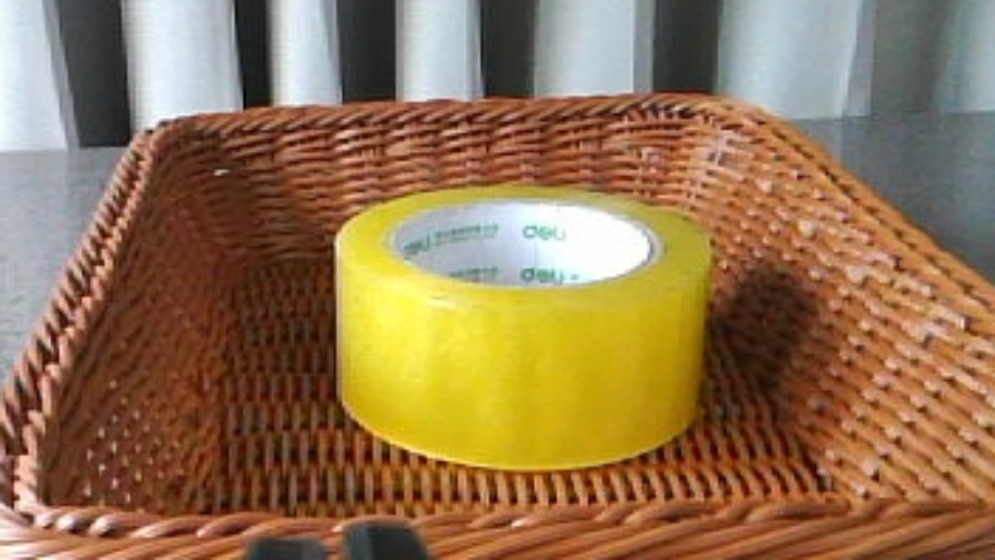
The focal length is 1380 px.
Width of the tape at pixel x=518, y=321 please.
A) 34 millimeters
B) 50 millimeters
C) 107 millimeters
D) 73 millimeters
C
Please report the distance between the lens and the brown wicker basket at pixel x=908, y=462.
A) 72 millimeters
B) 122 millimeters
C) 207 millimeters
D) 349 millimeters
D
